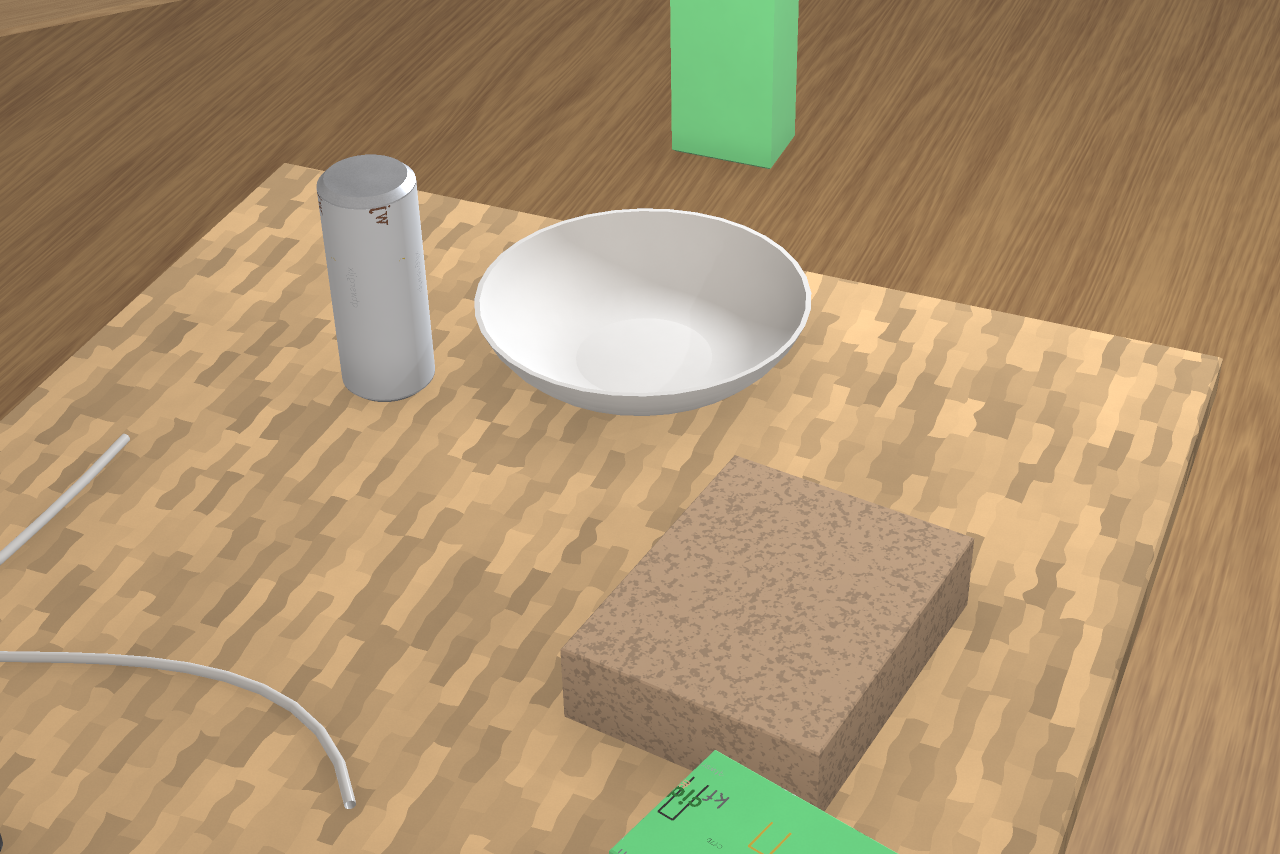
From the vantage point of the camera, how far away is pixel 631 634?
923mm

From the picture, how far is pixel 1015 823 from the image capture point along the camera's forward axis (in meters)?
0.887

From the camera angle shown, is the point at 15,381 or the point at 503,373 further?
the point at 15,381

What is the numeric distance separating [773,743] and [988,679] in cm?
13.8

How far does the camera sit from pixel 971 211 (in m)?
2.492

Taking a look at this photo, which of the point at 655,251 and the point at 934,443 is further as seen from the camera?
the point at 655,251

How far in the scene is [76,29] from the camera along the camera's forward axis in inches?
115.83

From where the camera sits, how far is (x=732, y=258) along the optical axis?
3.941ft

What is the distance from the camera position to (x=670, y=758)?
0.918 metres

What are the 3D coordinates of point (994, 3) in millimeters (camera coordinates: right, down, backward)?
(517, -617, -2949)

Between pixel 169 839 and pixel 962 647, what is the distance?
380 millimetres

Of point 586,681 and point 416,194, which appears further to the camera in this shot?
point 416,194

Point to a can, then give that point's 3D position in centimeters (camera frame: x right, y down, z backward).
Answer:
(377, 276), at (-14.1, -8.1, -108.7)

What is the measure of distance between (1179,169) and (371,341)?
5.556ft

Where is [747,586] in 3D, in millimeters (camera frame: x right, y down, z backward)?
(50, 75, -947)

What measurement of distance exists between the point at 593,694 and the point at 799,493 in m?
0.155

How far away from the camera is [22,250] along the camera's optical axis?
2.464 m

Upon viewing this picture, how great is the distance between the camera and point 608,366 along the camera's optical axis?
3.803 ft
